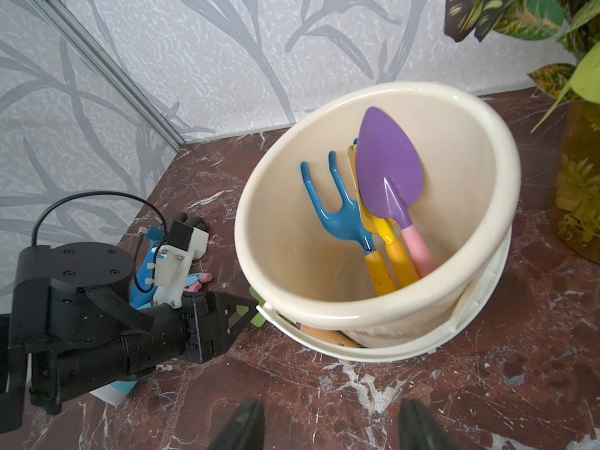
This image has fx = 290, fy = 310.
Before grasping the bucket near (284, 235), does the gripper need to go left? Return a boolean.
true

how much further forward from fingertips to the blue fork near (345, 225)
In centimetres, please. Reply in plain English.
Projected onto the approach axis, the distance from the fingertips to the blue fork near (345, 225) comes to 22.3 centimetres.

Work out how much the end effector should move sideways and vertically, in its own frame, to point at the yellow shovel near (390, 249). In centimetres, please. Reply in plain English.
To center the yellow shovel near (390, 249) on the tool axis, the gripper moves 6.2 centimetres to the right and 5.1 centimetres down.

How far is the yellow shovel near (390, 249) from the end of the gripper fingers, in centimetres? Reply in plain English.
The gap from the gripper tips to the yellow shovel near (390, 249) is around 22.2 centimetres.

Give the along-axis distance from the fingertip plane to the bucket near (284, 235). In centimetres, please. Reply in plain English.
The approach-axis offset between the TCP and the bucket near (284, 235) is 20.6 centimetres.

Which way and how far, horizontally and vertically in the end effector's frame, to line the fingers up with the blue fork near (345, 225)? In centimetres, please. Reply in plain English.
The in-plane displacement from the gripper axis to the blue fork near (345, 225) amounts to 1.5 centimetres to the right and 3.3 centimetres down.

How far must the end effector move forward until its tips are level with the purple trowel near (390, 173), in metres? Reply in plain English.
The fingertips would draw even with the purple trowel near (390, 173) after a forward move of 0.232 metres.

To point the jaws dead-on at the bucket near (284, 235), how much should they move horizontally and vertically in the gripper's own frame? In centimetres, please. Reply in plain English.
To line the gripper up with the bucket near (284, 235) in its own frame, it should move 4.8 centimetres to the left and 3.6 centimetres down.

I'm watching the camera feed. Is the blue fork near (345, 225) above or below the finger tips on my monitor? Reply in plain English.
In the photo, the blue fork near (345, 225) is above the finger tips.

